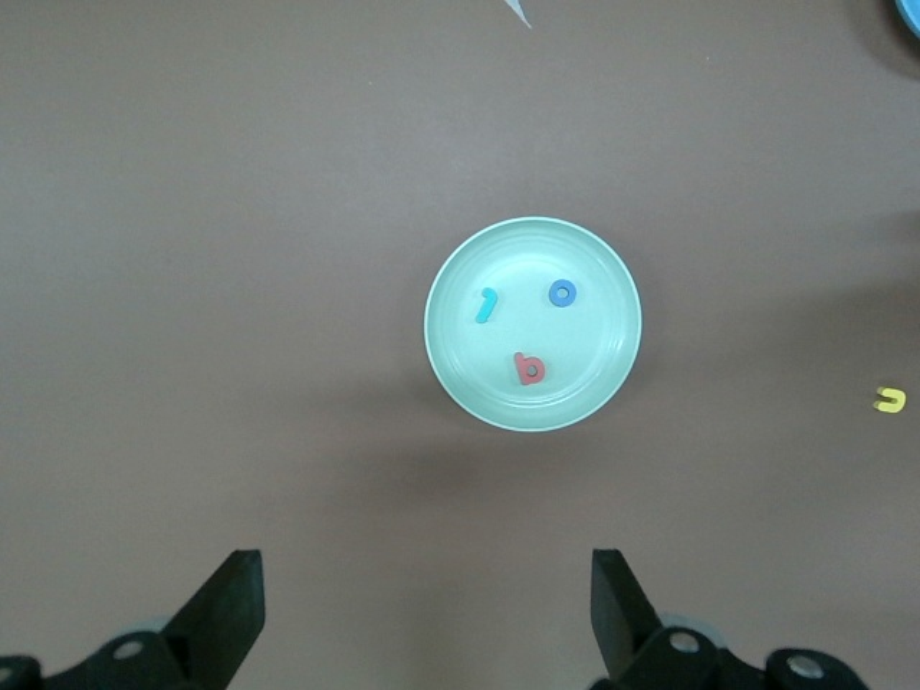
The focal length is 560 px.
The blue plate @ column 532, row 309 — how wide is it in reality? Round it. Reply in plain English. Answer: Something like 20 cm.
